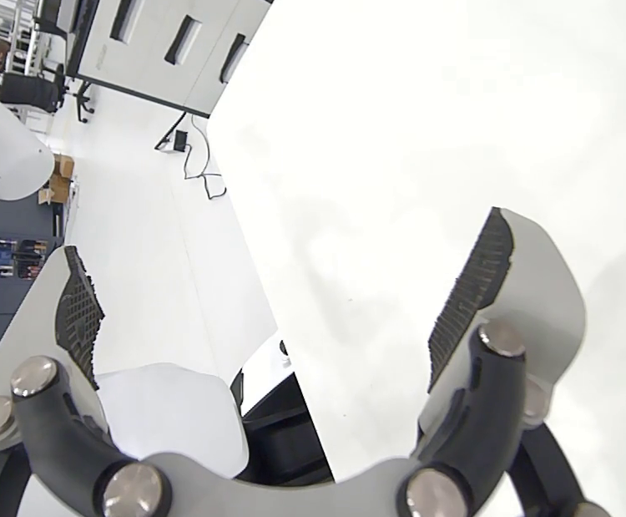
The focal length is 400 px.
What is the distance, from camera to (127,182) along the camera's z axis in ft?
10.17

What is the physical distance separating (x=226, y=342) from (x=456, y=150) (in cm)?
168.2

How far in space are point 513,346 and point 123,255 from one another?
330.2 centimetres

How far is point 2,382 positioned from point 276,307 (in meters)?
0.49

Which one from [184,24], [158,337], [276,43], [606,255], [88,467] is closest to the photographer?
[88,467]

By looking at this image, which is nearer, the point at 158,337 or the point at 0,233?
the point at 158,337

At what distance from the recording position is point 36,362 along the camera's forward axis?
0.08m

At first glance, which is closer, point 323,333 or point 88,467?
point 88,467

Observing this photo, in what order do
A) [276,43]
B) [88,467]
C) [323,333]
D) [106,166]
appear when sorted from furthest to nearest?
[106,166]
[276,43]
[323,333]
[88,467]

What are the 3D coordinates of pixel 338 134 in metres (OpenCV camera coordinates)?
(0.030, -0.156, 0.500)

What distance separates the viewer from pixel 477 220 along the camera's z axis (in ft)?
1.20

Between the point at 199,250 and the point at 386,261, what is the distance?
186.3 centimetres

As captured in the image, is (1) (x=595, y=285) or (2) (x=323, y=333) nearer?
(1) (x=595, y=285)

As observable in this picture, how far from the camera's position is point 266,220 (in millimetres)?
596

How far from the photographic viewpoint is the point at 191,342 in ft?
7.01

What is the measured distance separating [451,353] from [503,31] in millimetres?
380

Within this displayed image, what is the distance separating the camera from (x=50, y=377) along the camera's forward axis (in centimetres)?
7.7

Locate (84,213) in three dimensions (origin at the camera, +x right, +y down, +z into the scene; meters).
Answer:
(-2.321, -0.447, 3.909)

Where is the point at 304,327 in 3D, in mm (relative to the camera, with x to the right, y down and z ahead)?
(-14, 89, 522)

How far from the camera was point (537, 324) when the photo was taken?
0.264ft

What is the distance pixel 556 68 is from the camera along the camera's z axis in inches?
12.53

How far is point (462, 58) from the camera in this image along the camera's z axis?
38.1cm

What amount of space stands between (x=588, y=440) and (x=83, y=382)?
33.8 cm
